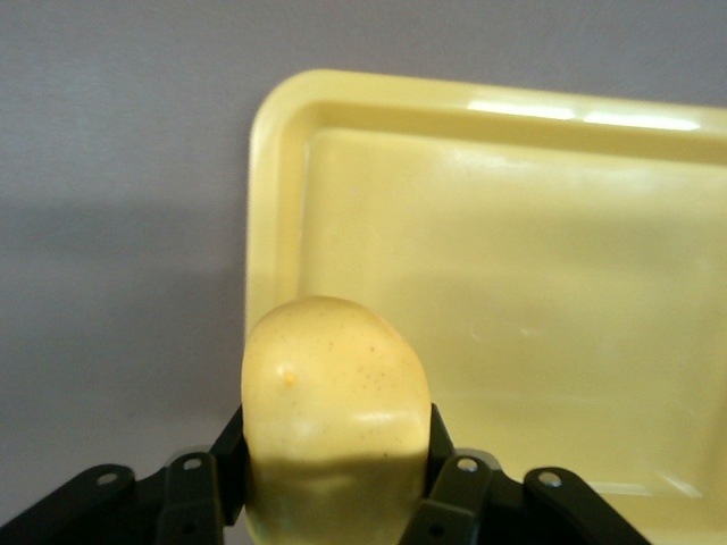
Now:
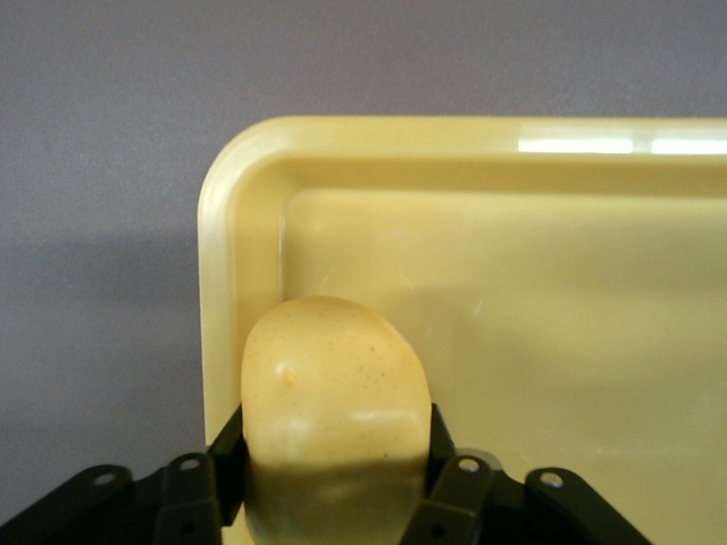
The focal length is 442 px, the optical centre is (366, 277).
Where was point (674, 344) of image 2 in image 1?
[583, 259]
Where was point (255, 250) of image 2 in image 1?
[290, 174]
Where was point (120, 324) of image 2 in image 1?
[166, 232]
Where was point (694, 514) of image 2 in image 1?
[585, 376]
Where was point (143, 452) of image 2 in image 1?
[181, 338]
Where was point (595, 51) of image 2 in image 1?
[547, 44]
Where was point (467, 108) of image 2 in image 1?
[455, 77]
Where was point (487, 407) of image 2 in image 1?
[454, 302]
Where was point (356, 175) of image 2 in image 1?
[371, 121]
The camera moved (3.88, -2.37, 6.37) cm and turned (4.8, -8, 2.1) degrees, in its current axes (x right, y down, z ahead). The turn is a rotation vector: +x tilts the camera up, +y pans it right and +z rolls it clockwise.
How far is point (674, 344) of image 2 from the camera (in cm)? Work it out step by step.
Match in image 1: (583, 259)
Lens distortion: small
With the camera's turn undone = (583, 259) rotated by (-4.8, 8, -2.1) degrees = (665, 286)
Parallax in y = 286 - 344 = -58 px
Pixels from centre = 286 - 277 = 9 px
Depth = (focal length × move down - pixels from centre × move ahead) / parallax = (442 × (-2.37) - 9 × 6.37) / (-58) = (-1047.54 - 57.33) / (-58) = -1104.87 / (-58) = 19.0 cm
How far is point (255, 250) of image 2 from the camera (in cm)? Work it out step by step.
Match in image 1: (290, 174)
Lens distortion: small
With the camera's turn undone = (290, 174) rotated by (-4.8, 8, -2.1) degrees = (350, 215)
Parallax in x = 350 - 255 = 95 px
Pixels from centre = 350 - 366 = -16 px
Depth = (focal length × move right - pixels from centre × move ahead) / parallax = (442 × 3.88 - (-16) × 6.37) / 95 = (1714.96 - (-101.92)) / 95 = 1816.88 / 95 = 19.1 cm
